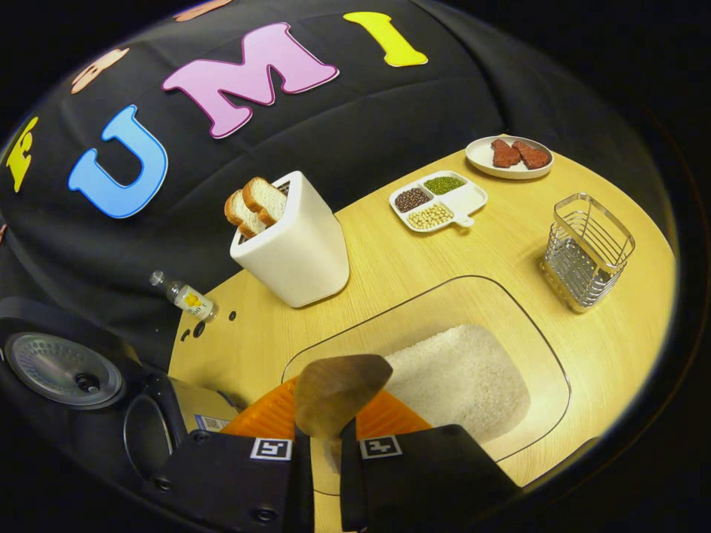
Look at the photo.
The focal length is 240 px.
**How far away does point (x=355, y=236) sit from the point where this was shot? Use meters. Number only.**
0.461

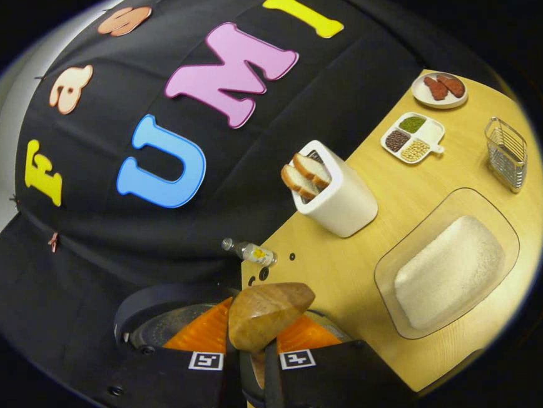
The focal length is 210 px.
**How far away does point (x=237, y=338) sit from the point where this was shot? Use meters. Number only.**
0.073

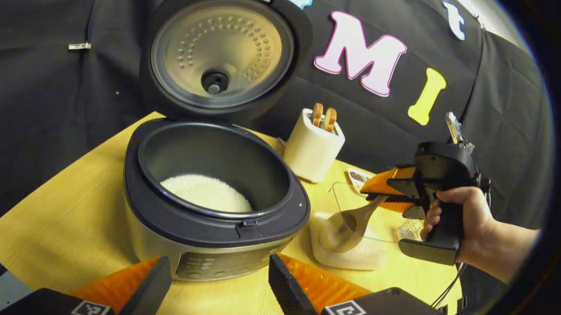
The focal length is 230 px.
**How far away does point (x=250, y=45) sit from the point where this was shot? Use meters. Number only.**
0.280

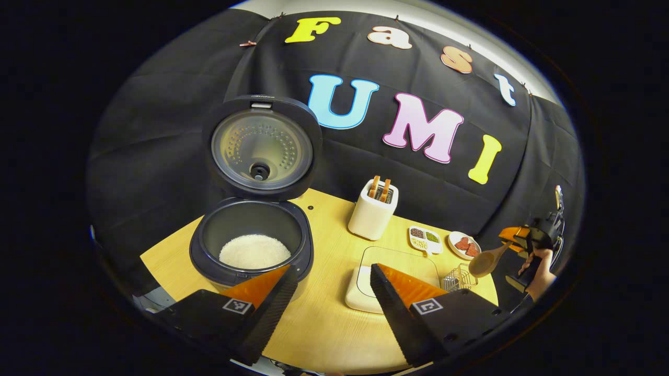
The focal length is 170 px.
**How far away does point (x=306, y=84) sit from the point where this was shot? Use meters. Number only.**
0.662

